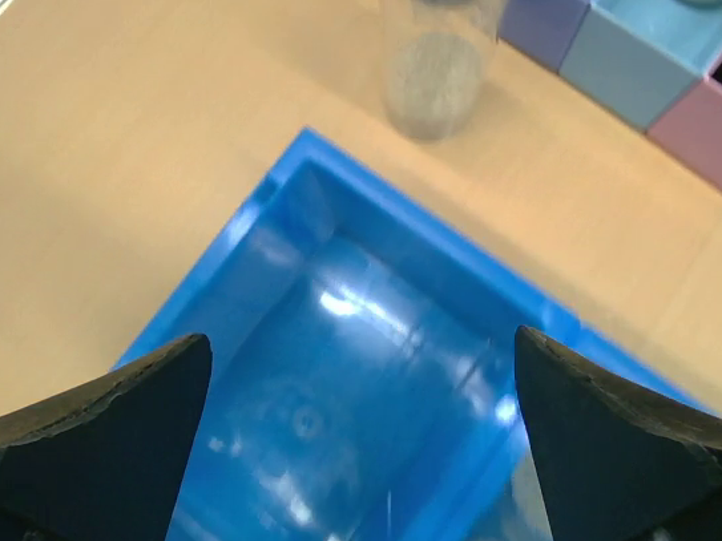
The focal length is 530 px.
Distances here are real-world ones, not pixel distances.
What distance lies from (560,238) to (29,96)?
0.382 m

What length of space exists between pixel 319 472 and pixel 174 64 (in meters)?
0.296

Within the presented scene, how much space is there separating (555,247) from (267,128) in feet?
0.687

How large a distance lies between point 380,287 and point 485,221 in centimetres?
8.2

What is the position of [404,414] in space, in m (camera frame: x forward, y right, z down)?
(0.321, 0.027, 0.088)

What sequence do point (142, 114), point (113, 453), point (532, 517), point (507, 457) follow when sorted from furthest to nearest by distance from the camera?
point (142, 114)
point (532, 517)
point (507, 457)
point (113, 453)

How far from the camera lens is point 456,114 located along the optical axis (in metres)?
0.324

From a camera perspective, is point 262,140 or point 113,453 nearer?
point 113,453

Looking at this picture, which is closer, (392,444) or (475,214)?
(392,444)

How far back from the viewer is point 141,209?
35.8cm

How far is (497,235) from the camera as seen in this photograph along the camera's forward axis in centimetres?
34.2

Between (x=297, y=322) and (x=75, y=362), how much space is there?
14.5 centimetres

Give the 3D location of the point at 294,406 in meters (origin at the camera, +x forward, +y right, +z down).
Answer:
(0.327, -0.041, 0.084)

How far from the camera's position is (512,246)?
34.0 cm

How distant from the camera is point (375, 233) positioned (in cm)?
28.1

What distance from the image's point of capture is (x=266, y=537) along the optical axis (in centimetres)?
31.2

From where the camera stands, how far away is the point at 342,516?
31.2 centimetres

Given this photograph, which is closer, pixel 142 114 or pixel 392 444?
pixel 392 444

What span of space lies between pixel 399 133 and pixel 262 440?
219 mm

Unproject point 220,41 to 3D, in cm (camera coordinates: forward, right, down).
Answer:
(37.9, -10.1, -16.4)

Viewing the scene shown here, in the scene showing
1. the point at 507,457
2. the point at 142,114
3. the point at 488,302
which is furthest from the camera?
the point at 142,114

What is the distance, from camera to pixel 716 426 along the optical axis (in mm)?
75

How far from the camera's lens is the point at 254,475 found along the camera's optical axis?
32.0 centimetres
